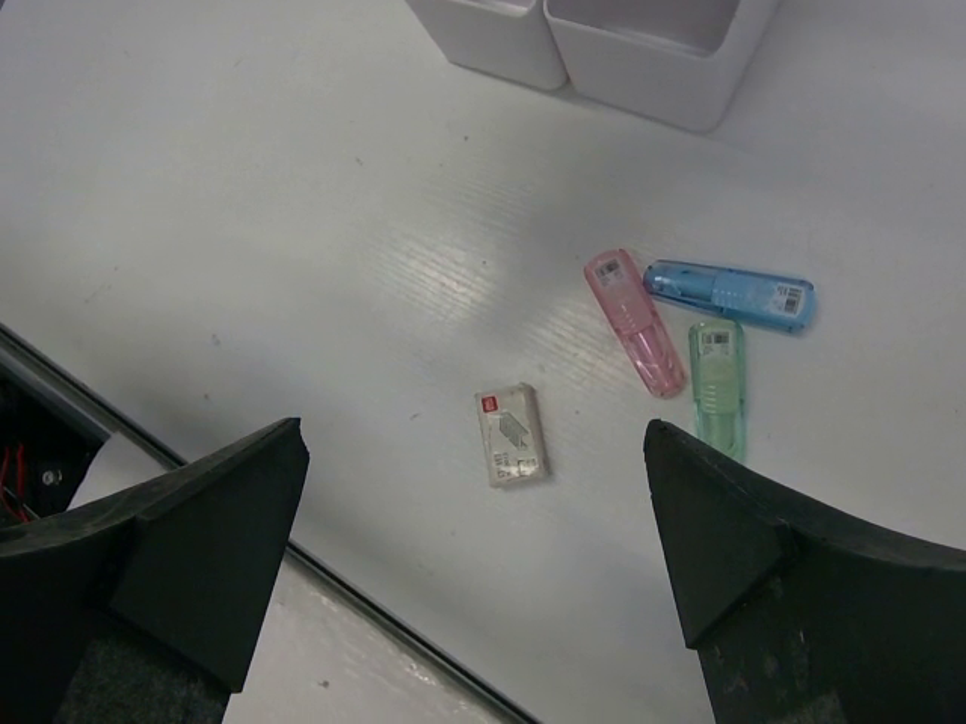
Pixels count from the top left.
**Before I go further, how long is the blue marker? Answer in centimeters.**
8.5

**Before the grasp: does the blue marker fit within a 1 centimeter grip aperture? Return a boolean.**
False

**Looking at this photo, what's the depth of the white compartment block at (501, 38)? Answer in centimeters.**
32.5

